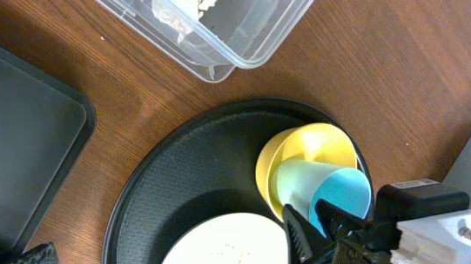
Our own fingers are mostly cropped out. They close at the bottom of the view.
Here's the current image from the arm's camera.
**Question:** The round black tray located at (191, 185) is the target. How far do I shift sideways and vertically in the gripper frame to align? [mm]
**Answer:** left 8, down 97

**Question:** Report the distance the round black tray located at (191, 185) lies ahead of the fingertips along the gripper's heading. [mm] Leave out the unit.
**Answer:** 203

